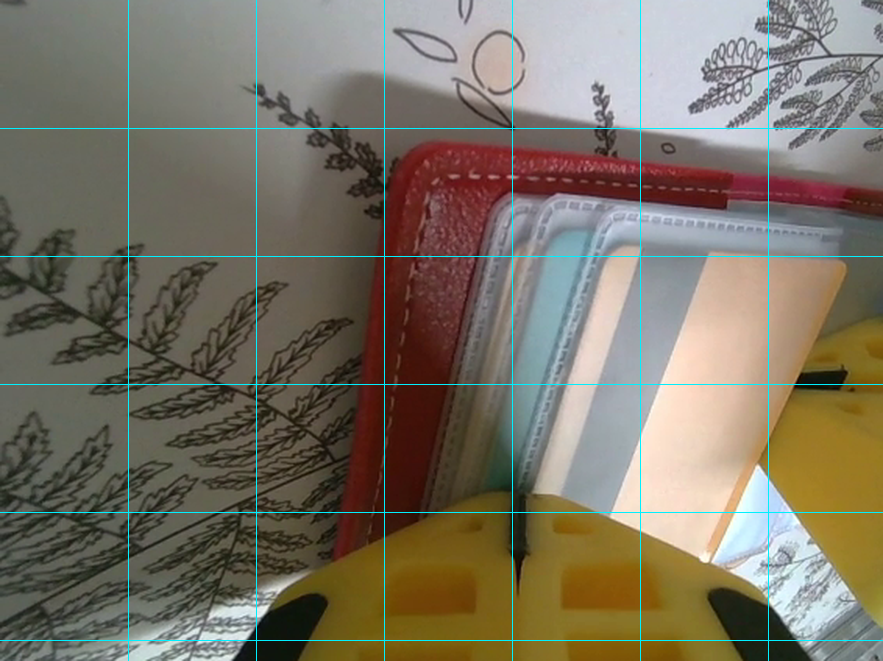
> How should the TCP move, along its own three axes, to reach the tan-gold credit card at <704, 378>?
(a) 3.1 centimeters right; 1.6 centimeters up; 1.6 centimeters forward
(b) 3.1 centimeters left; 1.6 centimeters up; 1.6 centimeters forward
(a)
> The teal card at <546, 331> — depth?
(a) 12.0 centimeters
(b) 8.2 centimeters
(b)
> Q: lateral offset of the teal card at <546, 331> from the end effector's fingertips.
0.4 centimeters right
